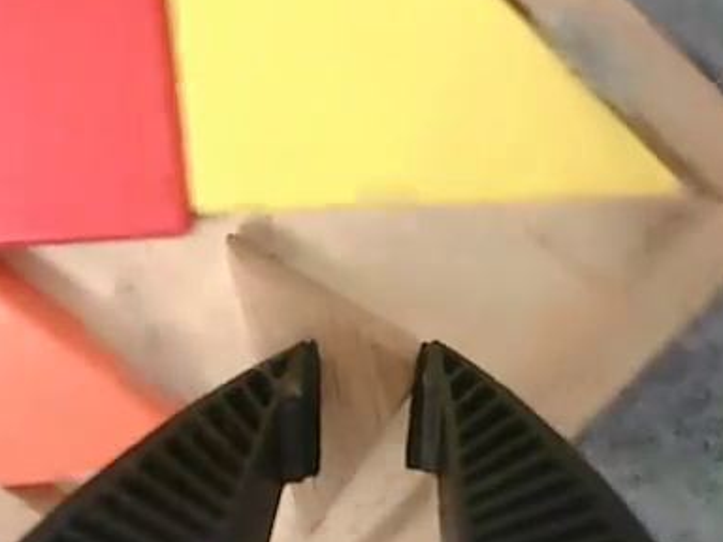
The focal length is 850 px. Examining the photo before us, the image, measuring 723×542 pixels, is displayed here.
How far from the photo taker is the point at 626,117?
11.9 centimetres

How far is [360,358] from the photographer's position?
129 mm

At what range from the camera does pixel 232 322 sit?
0.131 m

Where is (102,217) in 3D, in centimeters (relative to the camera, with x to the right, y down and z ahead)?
(-3.6, -0.7, 11.9)

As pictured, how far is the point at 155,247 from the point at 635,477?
0.085 m

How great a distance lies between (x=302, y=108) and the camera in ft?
0.386

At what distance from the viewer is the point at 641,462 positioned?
141 millimetres

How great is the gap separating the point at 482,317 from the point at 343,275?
2.2 cm

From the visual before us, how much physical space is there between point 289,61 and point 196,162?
0.019m

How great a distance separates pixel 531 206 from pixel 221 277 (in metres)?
0.047

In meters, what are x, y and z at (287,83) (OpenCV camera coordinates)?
(-0.010, -0.026, 0.117)

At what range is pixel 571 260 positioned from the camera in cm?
12.8

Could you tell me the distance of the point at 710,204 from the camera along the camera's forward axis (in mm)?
125

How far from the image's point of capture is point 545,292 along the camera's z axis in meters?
0.130
